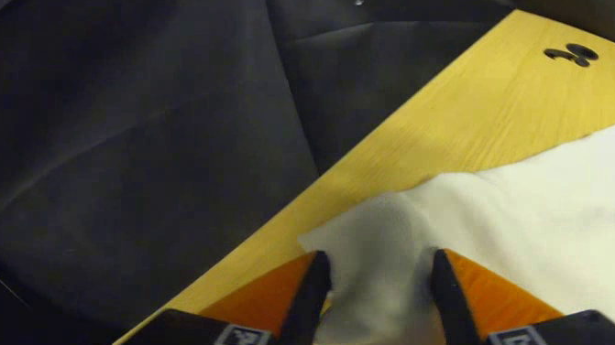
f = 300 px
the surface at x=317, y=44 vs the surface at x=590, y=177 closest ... surface at x=590, y=177
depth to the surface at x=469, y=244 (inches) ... 5.5
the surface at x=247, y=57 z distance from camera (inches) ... 18.2
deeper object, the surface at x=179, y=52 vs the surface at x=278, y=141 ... surface at x=278, y=141
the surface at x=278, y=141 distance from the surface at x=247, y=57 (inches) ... 7.7
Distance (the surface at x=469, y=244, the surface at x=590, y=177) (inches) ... 4.6
